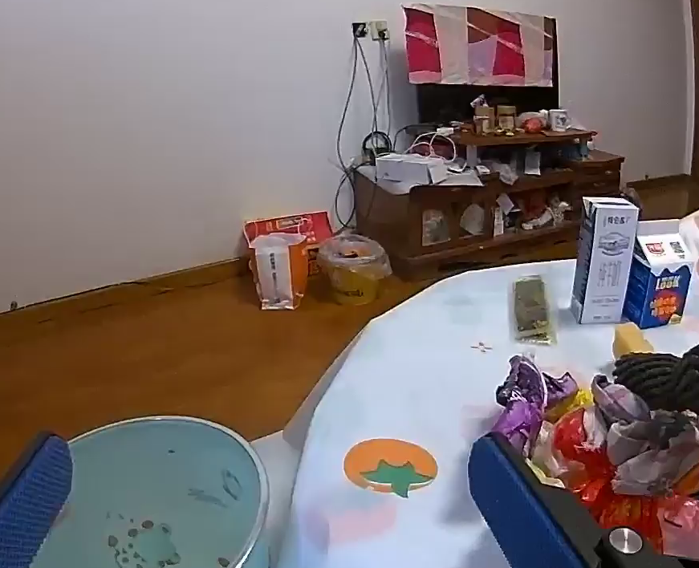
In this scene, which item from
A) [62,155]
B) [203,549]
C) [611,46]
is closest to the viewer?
[203,549]

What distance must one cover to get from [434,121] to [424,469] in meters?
2.128

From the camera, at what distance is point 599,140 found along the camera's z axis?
2978 mm

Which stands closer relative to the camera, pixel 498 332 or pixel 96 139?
pixel 498 332

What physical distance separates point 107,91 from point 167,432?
70.01 inches

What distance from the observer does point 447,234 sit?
208.9 cm

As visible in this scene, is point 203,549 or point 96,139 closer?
point 203,549

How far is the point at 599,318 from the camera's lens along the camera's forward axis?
51.0 centimetres

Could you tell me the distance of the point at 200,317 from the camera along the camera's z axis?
189.0cm

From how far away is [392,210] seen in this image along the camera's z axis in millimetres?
2050

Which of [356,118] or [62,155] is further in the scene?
[356,118]

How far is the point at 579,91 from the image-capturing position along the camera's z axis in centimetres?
274.4

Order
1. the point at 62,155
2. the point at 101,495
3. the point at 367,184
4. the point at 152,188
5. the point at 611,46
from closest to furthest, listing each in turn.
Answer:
the point at 101,495
the point at 62,155
the point at 152,188
the point at 367,184
the point at 611,46

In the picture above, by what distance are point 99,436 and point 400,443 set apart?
261mm

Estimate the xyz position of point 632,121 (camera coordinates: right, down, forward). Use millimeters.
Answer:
(2125, -1177, 3074)

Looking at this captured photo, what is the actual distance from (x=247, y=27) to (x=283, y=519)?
1.994 m

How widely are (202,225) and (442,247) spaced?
1041mm

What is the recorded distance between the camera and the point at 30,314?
1.845 meters

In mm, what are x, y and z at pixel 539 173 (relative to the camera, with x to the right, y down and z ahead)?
(945, -535, 2267)

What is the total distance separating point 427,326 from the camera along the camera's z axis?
51.3 cm

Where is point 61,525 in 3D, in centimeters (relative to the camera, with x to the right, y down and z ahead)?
(-25.0, 21.8, 34.8)

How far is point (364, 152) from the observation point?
228.9 centimetres

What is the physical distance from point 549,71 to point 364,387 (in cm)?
257.2
